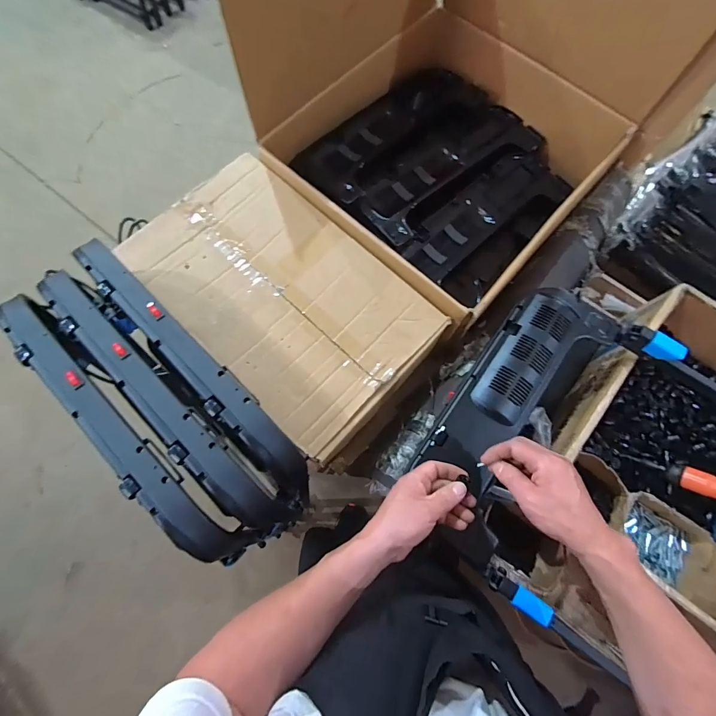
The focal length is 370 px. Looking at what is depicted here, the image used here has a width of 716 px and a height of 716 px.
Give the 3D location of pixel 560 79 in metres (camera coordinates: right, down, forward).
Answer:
(0.440, -0.603, 0.807)

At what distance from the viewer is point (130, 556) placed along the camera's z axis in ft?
5.066

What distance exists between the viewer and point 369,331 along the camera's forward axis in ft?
2.154

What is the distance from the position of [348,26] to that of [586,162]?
607 mm

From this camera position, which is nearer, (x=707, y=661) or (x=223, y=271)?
(x=707, y=661)

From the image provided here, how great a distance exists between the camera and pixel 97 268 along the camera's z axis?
52.8 cm

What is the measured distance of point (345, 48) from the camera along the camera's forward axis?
2.680 feet

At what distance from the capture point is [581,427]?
0.668 m

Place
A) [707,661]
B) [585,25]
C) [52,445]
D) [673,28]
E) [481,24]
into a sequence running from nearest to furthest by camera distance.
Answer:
[707,661] < [673,28] < [585,25] < [481,24] < [52,445]

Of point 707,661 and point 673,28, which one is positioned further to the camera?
point 673,28

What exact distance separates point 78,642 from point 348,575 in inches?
65.40

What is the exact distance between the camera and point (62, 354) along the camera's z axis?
49.2 cm

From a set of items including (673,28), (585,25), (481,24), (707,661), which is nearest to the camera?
(707,661)

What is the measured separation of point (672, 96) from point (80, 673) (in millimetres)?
2447

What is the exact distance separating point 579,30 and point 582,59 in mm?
50

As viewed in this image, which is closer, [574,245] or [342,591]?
[342,591]

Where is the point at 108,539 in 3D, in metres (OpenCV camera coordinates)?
(-1.012, 0.733, 1.506)

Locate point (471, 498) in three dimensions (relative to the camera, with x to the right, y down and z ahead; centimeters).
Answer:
(15.7, 19.5, 51.3)

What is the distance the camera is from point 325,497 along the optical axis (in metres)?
1.423

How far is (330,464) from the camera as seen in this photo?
826 millimetres

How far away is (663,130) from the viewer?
760mm

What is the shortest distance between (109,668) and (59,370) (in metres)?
1.626

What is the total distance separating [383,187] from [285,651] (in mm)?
808
